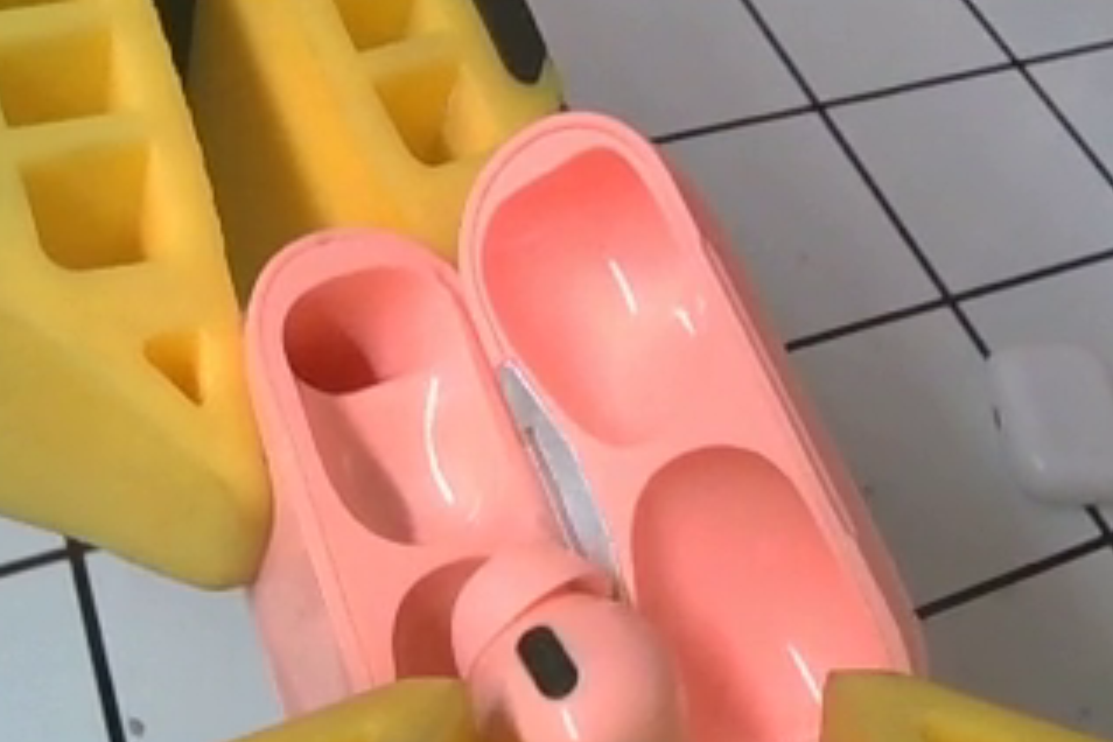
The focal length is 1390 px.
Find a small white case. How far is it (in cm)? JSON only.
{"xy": [1058, 400], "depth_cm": 45.6}
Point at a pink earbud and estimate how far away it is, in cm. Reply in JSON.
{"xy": [568, 673], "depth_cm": 9.2}
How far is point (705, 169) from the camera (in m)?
0.52
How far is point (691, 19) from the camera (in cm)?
57.2
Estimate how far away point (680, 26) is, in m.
0.57
